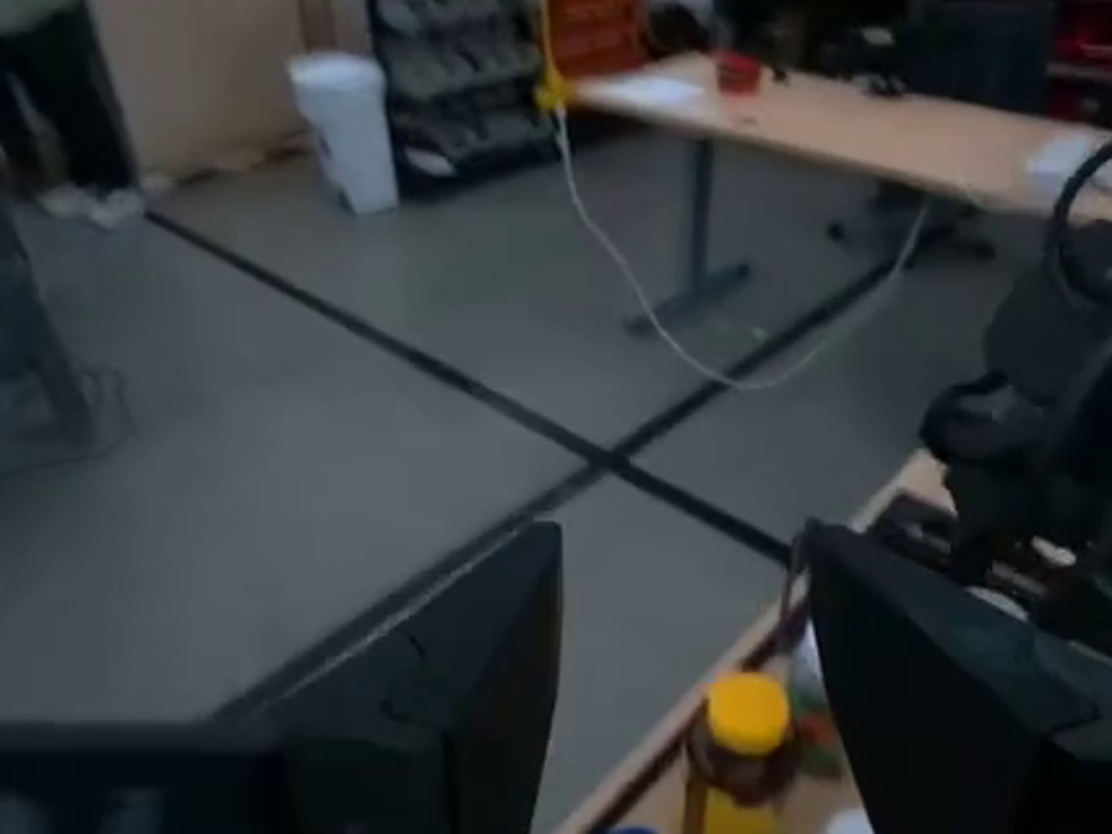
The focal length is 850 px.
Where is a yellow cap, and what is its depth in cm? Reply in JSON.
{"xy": [748, 694], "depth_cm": 50.0}
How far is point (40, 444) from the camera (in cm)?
242.6
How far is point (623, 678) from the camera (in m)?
1.762
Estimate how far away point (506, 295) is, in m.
3.247
